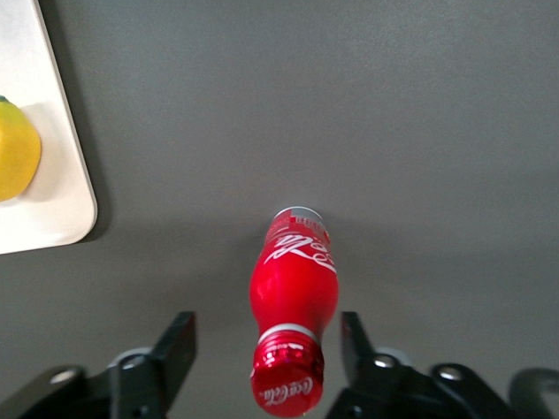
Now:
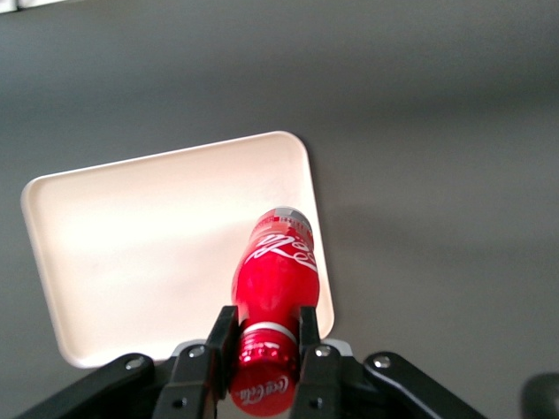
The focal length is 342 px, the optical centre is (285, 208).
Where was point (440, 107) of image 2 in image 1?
out of view
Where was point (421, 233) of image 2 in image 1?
[207, 68]
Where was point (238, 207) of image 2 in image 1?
out of view
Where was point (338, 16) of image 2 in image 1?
out of view
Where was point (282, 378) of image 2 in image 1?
moved
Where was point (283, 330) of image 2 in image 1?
moved
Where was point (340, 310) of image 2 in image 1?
[103, 190]
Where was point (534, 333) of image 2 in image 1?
[375, 220]
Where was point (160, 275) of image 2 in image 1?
out of view
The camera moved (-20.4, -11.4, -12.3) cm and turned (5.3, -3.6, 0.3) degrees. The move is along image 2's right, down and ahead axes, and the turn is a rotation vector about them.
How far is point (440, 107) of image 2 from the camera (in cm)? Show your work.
Match in image 1: out of view, so can't triangulate
Depth by eye ≈ 38.0 cm
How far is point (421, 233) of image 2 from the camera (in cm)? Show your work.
Match in image 1: (207, 68)
Lens distortion: small
Corrected for the turn = (207, 68) rotated by (-5.3, 3.6, -0.3) degrees = (231, 105)
Parallax in x = 231 - 421 = -190 px
Pixels from centre = 231 - 285 = -54 px
Depth = (focal length * move right - pixels from centre * move ahead) / parallax = (342 * (-20.4) - (-54) * (-12.3)) / (-190) = (-6976.8 - 664.2) / (-190) = -7641 / (-190) = 40.2 cm
